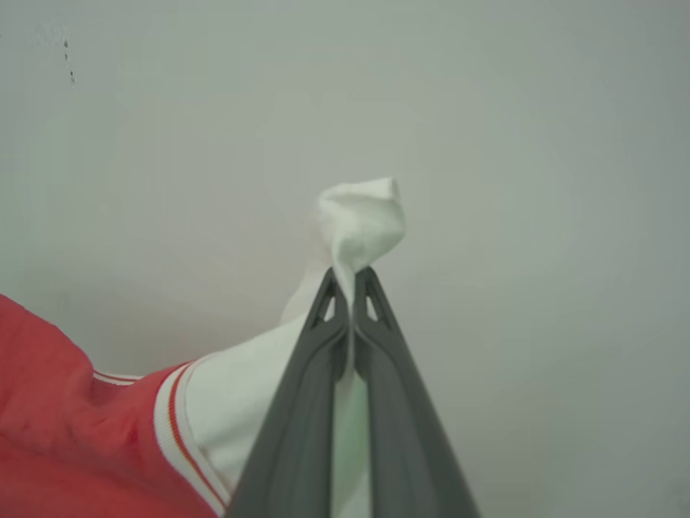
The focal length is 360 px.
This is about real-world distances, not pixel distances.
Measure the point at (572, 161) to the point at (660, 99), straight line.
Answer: 0.077 meters.
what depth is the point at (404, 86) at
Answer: 0.297 meters.
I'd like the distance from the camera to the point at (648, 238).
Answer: 0.296 meters.
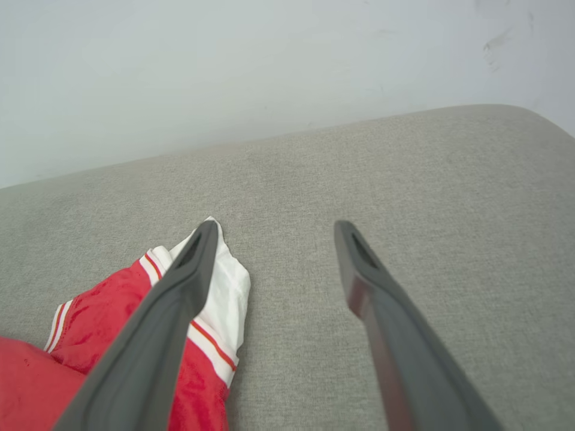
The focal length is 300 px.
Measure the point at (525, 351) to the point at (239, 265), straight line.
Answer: 0.218 meters.
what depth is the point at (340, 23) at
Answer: 0.507 meters.
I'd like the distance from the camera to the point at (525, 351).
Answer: 0.196 meters.
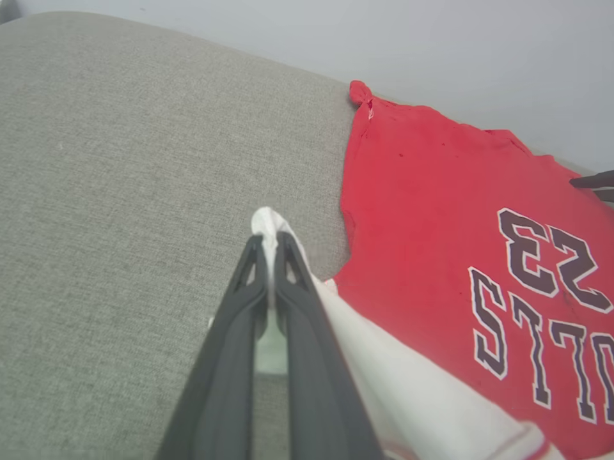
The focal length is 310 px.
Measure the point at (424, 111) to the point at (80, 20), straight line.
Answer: 0.426 meters.
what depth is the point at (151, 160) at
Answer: 0.215 meters.
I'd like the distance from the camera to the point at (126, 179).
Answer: 0.199 meters.
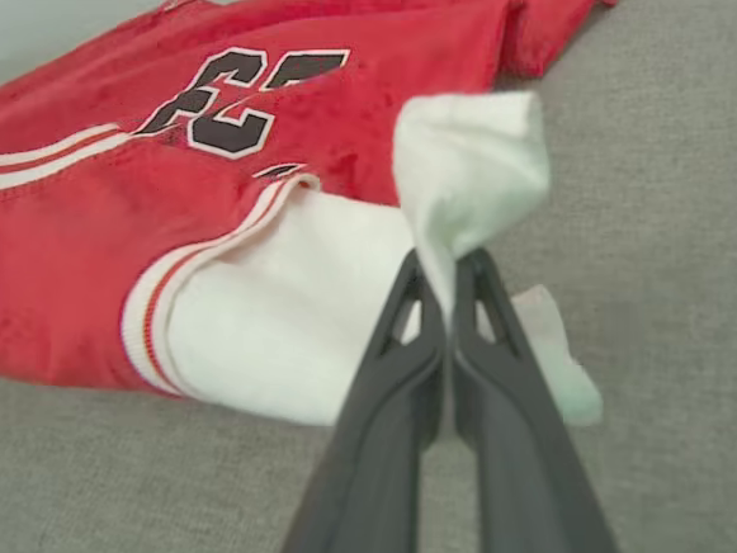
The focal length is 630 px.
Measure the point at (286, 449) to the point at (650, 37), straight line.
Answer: 0.217 meters.
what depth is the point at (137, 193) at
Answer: 0.212 meters.
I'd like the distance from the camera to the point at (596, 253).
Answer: 0.194 meters.
